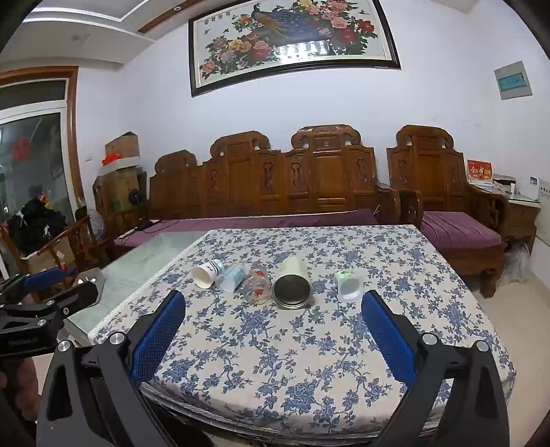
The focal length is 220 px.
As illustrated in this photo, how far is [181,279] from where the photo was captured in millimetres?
641

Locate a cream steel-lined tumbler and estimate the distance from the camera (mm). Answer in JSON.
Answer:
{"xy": [292, 284], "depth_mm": 489}

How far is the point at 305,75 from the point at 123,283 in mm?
1779

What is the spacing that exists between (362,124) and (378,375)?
1.61 metres

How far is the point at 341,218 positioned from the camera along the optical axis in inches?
55.04

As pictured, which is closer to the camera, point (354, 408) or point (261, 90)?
point (354, 408)

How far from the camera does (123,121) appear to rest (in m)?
1.97

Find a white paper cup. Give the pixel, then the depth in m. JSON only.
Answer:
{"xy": [207, 273], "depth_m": 0.572}

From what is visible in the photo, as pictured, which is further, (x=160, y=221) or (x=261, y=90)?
(x=160, y=221)

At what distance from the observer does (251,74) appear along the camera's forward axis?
1.51 m

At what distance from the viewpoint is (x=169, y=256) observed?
84.3 cm

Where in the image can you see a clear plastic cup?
[231,277]

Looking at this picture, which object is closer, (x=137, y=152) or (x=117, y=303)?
(x=117, y=303)

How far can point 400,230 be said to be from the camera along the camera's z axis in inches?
32.31

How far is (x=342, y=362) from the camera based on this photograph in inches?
12.20

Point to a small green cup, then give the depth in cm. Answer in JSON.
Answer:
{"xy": [348, 284], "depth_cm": 46.4}

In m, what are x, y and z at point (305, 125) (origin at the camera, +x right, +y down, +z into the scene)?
(0.236, -0.753, 1.547)

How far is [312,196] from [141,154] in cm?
191.7

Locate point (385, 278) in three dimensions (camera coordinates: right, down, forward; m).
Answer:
(0.300, 0.148, 0.525)

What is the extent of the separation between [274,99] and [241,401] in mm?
1808

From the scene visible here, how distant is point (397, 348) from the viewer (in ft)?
0.23
